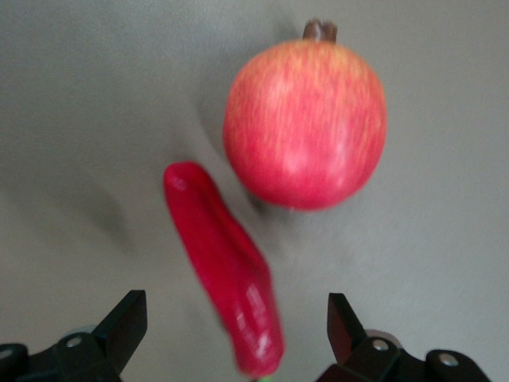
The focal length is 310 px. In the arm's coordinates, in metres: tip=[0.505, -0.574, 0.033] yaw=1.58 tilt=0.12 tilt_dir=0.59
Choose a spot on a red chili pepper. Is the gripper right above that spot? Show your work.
Red chili pepper: at (232, 270)
Spot straight below the gripper: (237, 309)
Gap right in the image ≈ -0.002 m
Gap up in the image ≈ 0.021 m
Image right, in the arm's axes = (cos(yaw), sin(yaw)) = (cos(1.58), sin(1.58)) = (-0.009, 1.000)
Image up, in the arm's axes = (-sin(yaw), cos(yaw)) = (-1.000, -0.009)
Move = gap right * image right + gap up * image up = -0.002 * (-0.009, 1.000) + 0.021 * (-1.000, -0.009) = (-0.021, -0.002) m
Goal = tip + move = (0.505, -0.574) + (-0.021, -0.002) = (0.484, -0.576) m
Length of the move = sqrt((-0.021)^2 + (-0.002)^2) = 0.021 m
Lined up (within 0.02 m)? 0.021 >= 0.02, so no
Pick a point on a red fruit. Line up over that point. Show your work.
Red fruit: at (305, 129)
Spot straight below the gripper: (237, 309)
Gap right in the image ≈ 0.029 m
Gap up in the image ≈ 0.094 m
Image right, in the arm's axes = (cos(yaw), sin(yaw)) = (cos(1.58), sin(1.58)) = (-0.009, 1.000)
Image up, in the arm's axes = (-sin(yaw), cos(yaw)) = (-1.000, -0.009)
Move = gap right * image right + gap up * image up = 0.029 * (-0.009, 1.000) + 0.094 * (-1.000, -0.009) = (-0.094, 0.028) m
Goal = tip + move = (0.505, -0.574) + (-0.094, 0.028) = (0.411, -0.546) m
Length of the move = sqrt((-0.094)^2 + 0.028^2) = 0.098 m
Lined up already (within 0.02 m)? 0.098 >= 0.02, so no
